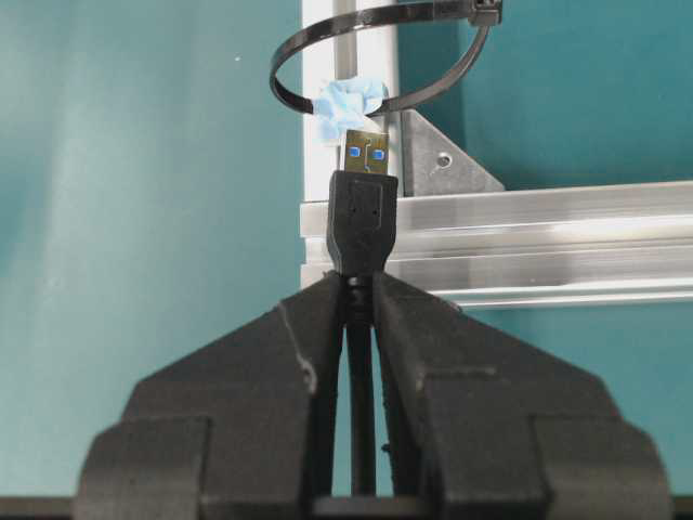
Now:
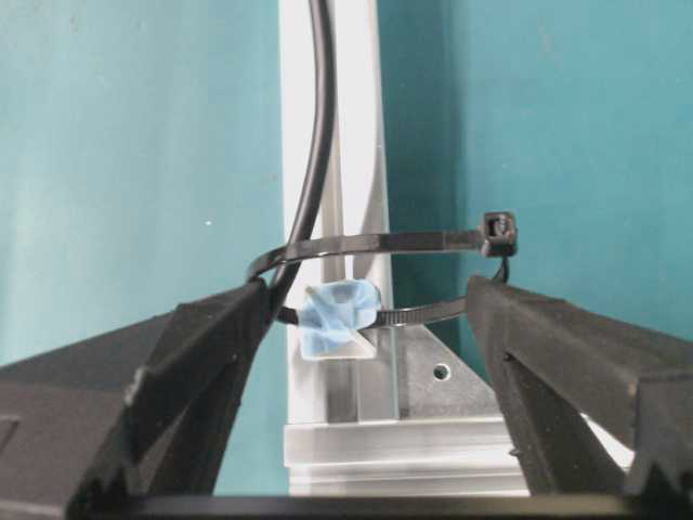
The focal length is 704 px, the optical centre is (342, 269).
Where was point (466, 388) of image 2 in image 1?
[465, 174]
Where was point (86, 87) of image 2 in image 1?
out of view
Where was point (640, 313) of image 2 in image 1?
[634, 126]
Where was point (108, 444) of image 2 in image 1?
on the gripper
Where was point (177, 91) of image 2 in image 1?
out of view
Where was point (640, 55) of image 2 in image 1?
out of view
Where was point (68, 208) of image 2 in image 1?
[117, 50]
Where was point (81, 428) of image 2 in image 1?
on the gripper
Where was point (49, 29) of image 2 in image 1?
out of view
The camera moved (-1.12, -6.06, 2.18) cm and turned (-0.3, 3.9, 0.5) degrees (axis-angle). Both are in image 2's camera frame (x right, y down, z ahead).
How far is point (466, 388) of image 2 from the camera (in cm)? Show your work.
Same point in image 1: (465, 174)
Lens distortion: small
Without the rotation = (465, 174) rotated by (0.3, -3.9, -0.5) degrees = (415, 170)
Parallax in y = 170 - 388 = -218 px
Pixels from centre = 170 - 269 = -99 px
Depth = (focal length × move down - pixels from centre × move ahead) / parallax = (704 × (-6.06) - (-99) × 2.18) / (-218) = (-4266.24 - (-215.82)) / (-218) = -4050.42 / (-218) = 18.6 cm
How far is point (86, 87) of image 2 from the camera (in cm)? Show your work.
Same point in image 1: out of view, so can't triangulate
Depth by eye ≈ 23.8 cm
